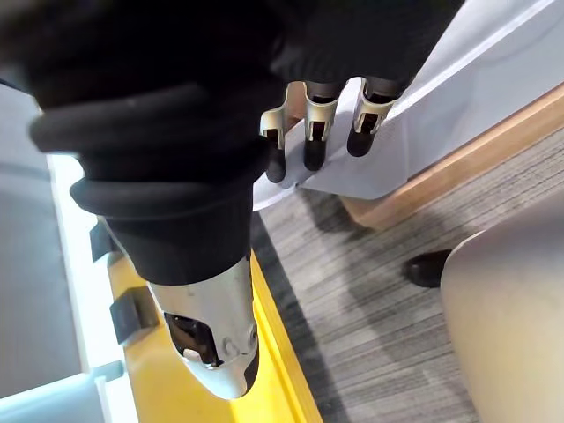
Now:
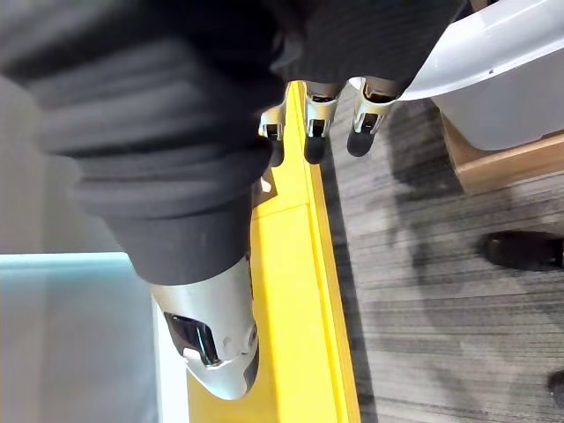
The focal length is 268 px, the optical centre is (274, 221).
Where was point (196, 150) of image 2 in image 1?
on the gripper
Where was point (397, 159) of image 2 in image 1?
[316, 213]
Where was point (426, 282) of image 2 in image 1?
[375, 319]
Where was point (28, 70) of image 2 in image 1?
on the gripper
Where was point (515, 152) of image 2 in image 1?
[393, 195]
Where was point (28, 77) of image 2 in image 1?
on the gripper
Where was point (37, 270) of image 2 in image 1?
out of view
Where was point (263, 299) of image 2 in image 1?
hidden
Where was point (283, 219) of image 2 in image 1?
hidden
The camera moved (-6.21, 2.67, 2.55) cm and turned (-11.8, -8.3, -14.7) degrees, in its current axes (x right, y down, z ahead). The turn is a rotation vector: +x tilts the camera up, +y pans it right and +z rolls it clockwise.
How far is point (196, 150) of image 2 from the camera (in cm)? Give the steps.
In image 1: it moves with the camera, so can't triangulate
Estimated depth ≈ 5.0 cm
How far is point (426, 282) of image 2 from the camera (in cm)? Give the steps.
In image 1: (375, 319)
Lens distortion: small
Corrected for the turn = (375, 319) rotated by (11.8, 8.3, 14.7) degrees = (392, 291)
Parallax in x = 392 − 426 = -34 px
Pixels from centre = 392 − 274 = 118 px
Depth = (focal length × move right − pixels from centre × move ahead) / parallax = (268 × (-6.21) − 118 × 2.55) / (-34) = (-1664.28 − 300.9) / (-34) = -1965.18 / (-34) = 57.8 cm
